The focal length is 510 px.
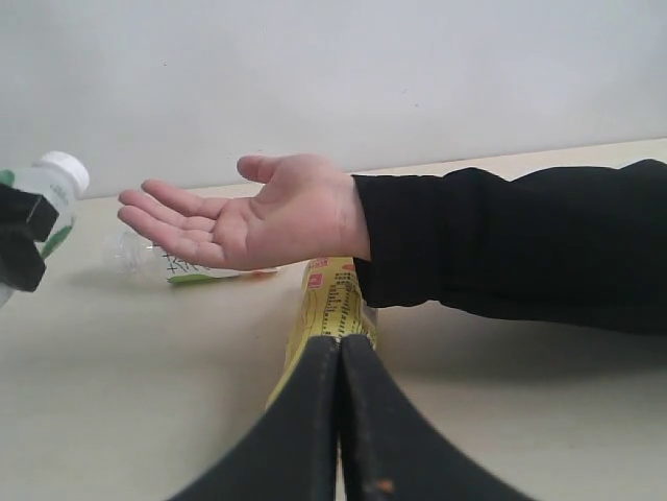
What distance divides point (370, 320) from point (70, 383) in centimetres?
24.3

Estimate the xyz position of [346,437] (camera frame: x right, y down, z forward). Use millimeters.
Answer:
(3, 39, 98)

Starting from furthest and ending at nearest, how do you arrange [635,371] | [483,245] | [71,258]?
[71,258] > [635,371] > [483,245]

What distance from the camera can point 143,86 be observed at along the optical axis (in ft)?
2.080

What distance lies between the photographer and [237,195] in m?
0.673

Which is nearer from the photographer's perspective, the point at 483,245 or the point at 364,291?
the point at 483,245

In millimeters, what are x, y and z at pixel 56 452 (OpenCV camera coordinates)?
(-185, 149, 349)

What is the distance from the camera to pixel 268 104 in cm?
64.8

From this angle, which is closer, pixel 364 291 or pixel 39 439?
pixel 364 291

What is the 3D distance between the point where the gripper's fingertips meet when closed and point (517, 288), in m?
0.194

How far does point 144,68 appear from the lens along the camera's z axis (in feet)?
2.041

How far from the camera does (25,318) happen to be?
0.486 metres

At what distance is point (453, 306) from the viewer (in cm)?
30.7

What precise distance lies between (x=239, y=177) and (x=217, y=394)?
0.381m

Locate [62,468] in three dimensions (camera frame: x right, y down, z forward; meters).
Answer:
(-0.176, 0.154, 0.338)

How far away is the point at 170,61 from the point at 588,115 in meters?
0.524

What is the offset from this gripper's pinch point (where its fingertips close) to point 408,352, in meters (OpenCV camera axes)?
(0.056, 0.058, 0.269)

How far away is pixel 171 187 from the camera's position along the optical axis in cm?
35.1

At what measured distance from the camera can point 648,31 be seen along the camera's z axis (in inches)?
23.81

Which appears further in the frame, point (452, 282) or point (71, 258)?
point (71, 258)

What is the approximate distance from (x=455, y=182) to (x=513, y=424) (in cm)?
15.9

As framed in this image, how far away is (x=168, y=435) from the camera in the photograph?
35.1 centimetres

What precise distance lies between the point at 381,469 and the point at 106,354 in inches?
16.39

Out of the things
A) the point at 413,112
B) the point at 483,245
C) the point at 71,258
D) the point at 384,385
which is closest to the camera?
the point at 384,385

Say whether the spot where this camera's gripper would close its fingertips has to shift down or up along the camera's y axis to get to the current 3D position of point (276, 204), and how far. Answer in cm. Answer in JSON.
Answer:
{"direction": "up", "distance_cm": 5.0}

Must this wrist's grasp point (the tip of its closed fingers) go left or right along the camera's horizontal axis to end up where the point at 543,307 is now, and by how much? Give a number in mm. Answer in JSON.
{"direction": "right", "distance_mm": 118}

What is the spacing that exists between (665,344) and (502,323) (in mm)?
110
